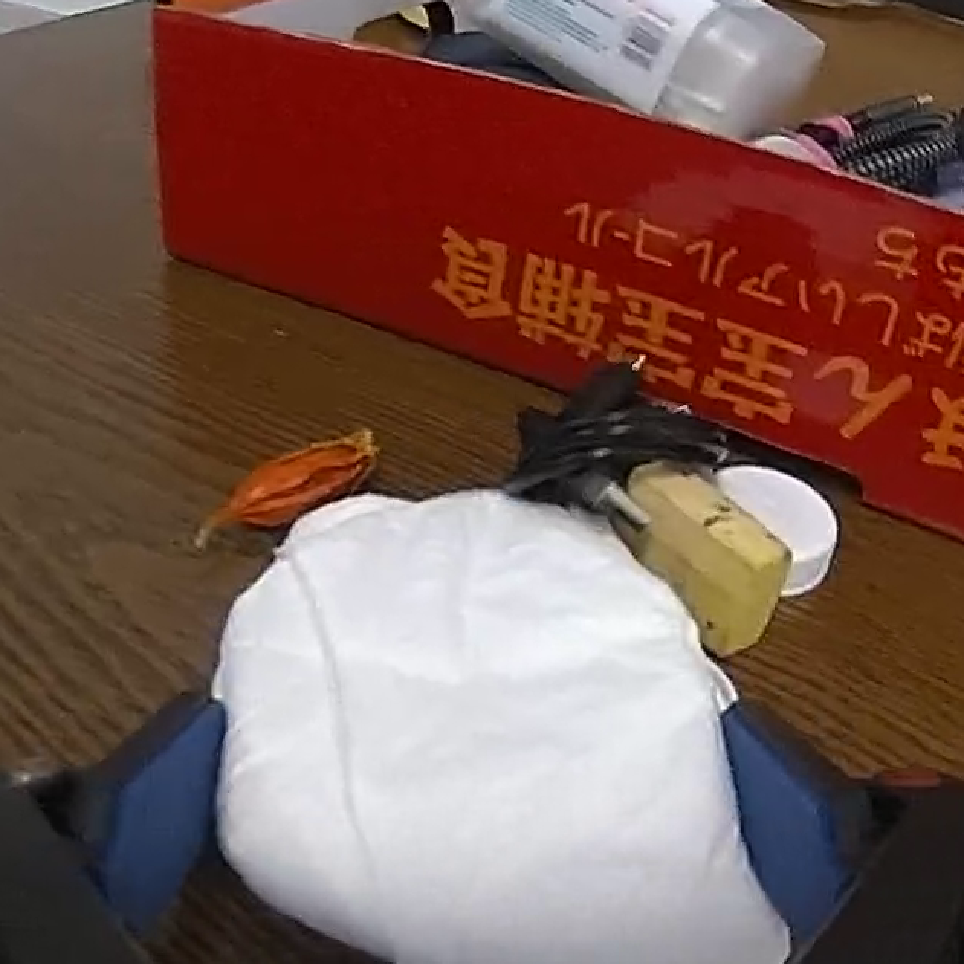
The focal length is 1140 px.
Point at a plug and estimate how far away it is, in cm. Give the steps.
Location: (703, 544)
Edges: (628, 478), (770, 621)
Size in pixels = √((770 - 628)² + (621 - 478)²) = 202 px
True size ≈ 3.5 cm
Distance from the camera = focal length · true size / size in pixels = 1140 · 3.5 / 202 = 19.8 cm
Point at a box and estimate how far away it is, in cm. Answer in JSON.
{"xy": [778, 329], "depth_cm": 22.3}
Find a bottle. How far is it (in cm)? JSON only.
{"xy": [640, 6], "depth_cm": 27.0}
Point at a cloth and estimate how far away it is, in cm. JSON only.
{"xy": [488, 726], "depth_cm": 13.3}
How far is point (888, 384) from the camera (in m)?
0.217
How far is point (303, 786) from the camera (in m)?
0.125
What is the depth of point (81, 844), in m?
0.089
